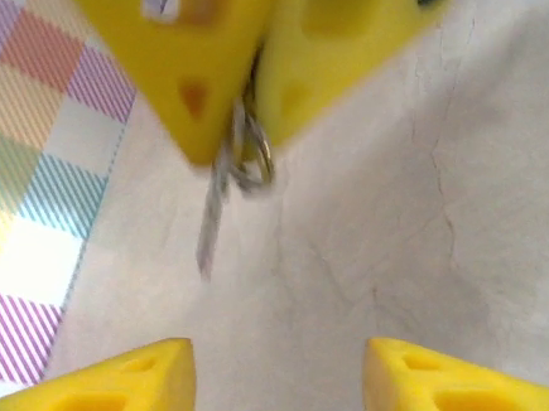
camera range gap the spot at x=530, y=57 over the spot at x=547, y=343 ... 5 centimetres
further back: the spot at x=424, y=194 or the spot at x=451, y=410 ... The spot at x=424, y=194
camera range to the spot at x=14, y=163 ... 59 centimetres
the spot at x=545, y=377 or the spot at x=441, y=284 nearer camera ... The spot at x=545, y=377
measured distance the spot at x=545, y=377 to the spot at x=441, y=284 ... 6 centimetres
